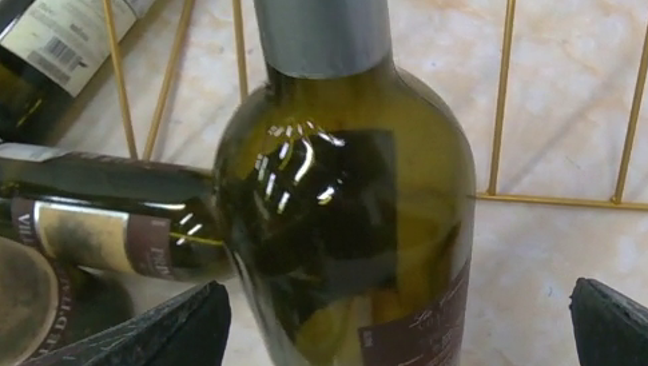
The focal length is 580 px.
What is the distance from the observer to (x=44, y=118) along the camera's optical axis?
451 mm

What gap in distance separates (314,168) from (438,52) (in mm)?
334

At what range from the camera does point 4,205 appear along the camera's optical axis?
0.380 meters

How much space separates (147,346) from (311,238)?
0.161ft

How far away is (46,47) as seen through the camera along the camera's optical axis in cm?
43.3

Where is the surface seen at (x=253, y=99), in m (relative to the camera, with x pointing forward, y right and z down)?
(0.150, -0.017, -0.021)

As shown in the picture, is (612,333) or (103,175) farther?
(103,175)

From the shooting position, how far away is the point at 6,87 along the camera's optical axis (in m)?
0.430

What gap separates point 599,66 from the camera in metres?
0.414

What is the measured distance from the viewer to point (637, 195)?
37.3cm

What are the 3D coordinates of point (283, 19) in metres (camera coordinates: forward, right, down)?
(0.119, -0.007, -0.032)

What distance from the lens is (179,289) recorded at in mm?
411

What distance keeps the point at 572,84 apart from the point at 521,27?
63 millimetres

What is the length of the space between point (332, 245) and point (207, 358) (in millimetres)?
39

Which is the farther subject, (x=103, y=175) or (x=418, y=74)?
(x=418, y=74)

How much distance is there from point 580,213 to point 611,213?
21 millimetres

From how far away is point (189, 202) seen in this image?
1.186 feet

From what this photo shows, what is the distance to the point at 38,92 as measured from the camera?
43.9 cm

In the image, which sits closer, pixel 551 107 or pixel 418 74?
pixel 551 107

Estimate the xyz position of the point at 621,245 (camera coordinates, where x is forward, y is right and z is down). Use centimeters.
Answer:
(36.3, 20.1, 4.1)

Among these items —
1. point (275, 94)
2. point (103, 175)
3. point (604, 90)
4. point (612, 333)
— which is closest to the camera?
point (612, 333)

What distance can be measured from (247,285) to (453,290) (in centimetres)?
6.0

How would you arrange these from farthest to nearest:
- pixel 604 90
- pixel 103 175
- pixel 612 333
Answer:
1. pixel 604 90
2. pixel 103 175
3. pixel 612 333
